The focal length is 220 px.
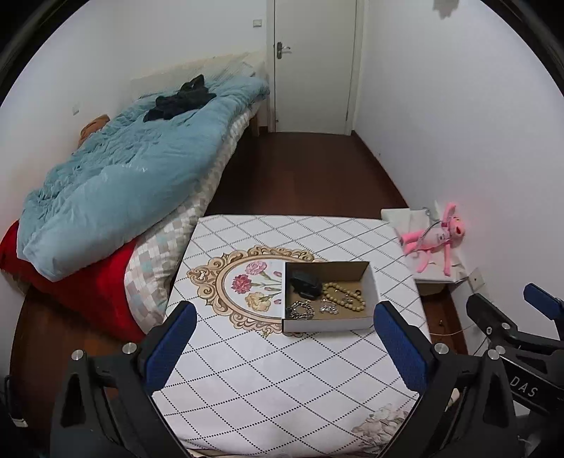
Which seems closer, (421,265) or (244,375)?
(244,375)

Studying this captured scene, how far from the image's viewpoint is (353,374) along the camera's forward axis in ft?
1.066

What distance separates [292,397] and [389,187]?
1552mm

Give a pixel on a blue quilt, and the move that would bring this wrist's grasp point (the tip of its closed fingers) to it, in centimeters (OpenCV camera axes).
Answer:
(123, 169), offset (-45.2, -23.2, 33.2)

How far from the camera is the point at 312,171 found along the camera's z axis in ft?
5.339

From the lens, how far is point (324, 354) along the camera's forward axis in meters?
0.356

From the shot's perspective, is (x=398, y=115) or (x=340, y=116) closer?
(x=398, y=115)

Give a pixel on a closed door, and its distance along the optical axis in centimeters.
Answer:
[314,63], 161.2 centimeters

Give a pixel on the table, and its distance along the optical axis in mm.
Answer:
[268,380], 322 mm

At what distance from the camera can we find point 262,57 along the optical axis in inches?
59.24

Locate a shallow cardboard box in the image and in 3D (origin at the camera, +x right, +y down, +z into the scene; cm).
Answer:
(373, 285), at (17.3, 9.0, 38.5)

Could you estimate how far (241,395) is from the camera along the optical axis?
0.986ft

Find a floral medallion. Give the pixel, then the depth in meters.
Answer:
[246, 288], 0.450 meters

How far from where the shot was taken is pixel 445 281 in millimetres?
728

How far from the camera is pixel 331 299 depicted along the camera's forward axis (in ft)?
1.402

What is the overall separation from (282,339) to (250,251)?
227 millimetres

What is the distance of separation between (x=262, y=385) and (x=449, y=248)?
0.930 m

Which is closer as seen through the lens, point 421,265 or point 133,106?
point 421,265

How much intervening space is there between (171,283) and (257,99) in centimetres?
160.4

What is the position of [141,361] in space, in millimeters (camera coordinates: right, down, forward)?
(-53, 45, 58)

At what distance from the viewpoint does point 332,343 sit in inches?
14.58

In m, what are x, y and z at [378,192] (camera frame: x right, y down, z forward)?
(0.693, -0.341, 1.459)

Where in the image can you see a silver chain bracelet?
(301, 310)
